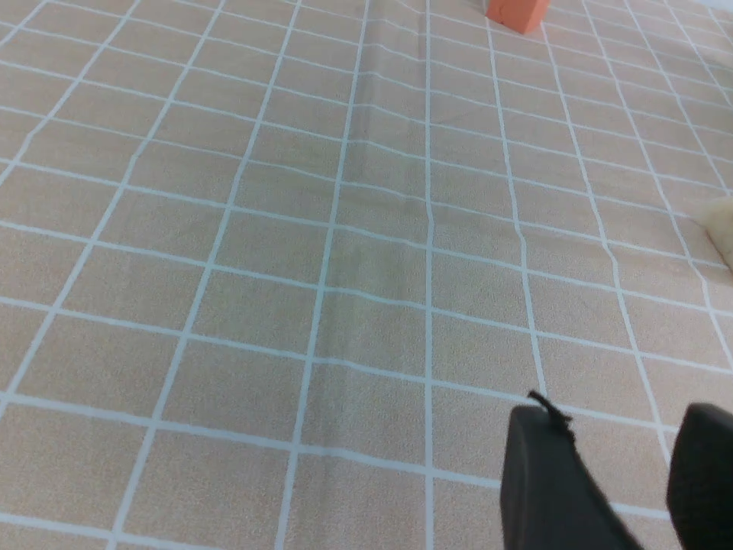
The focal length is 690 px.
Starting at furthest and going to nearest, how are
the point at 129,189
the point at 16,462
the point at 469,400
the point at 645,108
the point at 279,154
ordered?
the point at 645,108, the point at 279,154, the point at 129,189, the point at 469,400, the point at 16,462

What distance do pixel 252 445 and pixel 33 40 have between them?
0.909ft

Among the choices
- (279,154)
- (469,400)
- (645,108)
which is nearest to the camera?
(469,400)

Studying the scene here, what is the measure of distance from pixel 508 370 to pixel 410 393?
0.157 ft

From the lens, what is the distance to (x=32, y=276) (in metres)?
0.261

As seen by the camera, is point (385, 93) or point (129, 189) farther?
point (385, 93)

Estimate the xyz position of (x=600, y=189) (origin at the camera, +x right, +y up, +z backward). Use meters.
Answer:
(0.138, 0.050, -0.411)

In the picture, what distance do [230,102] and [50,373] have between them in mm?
199

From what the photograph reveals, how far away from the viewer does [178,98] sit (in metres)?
0.371

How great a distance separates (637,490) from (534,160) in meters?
0.217

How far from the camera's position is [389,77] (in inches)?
17.61

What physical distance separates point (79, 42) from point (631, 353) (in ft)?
1.098

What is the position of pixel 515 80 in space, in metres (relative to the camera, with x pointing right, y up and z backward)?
(0.104, 0.136, -0.489)

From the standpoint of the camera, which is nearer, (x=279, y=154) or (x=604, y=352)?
(x=604, y=352)

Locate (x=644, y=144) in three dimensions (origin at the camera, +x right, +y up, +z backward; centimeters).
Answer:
(18.5, 8.7, -46.7)

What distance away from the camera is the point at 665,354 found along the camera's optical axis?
1.048 feet

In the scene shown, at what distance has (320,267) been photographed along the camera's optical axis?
0.305m

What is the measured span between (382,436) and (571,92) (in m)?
0.340

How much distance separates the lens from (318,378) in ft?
0.856

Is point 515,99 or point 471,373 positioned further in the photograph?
point 515,99

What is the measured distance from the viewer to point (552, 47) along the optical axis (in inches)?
21.57

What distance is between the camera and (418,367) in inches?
10.94

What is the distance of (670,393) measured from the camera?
302 mm
